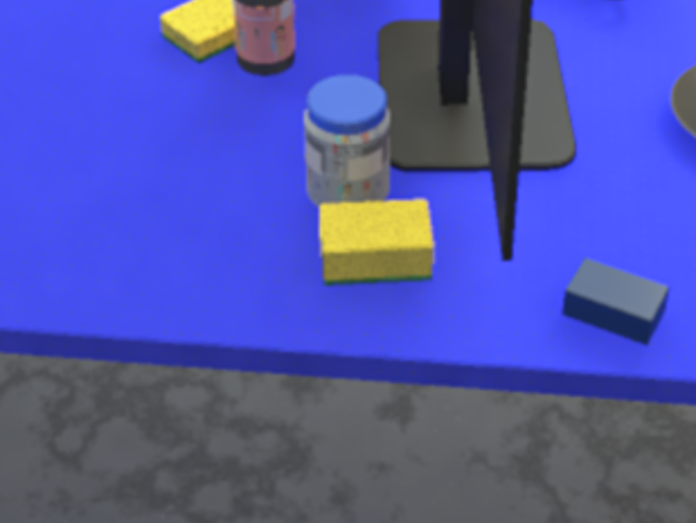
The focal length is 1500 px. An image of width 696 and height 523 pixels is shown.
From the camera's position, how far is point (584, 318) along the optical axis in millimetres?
1151

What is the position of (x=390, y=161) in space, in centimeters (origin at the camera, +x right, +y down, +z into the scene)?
(3.7, -8.6, 128.4)

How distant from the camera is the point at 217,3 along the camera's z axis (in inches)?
56.27

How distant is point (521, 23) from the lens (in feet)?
3.095

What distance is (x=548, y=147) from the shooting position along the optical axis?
1292 mm

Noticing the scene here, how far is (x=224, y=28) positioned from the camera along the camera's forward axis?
139.9cm

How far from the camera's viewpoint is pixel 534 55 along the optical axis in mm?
1389

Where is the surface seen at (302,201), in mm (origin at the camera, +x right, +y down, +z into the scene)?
(-38, -50, 1260)

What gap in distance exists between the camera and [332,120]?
1178 millimetres

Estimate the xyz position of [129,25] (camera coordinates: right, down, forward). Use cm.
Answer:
(-21.2, -22.8, 144.7)

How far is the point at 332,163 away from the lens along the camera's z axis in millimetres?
1203

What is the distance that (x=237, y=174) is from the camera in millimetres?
1286
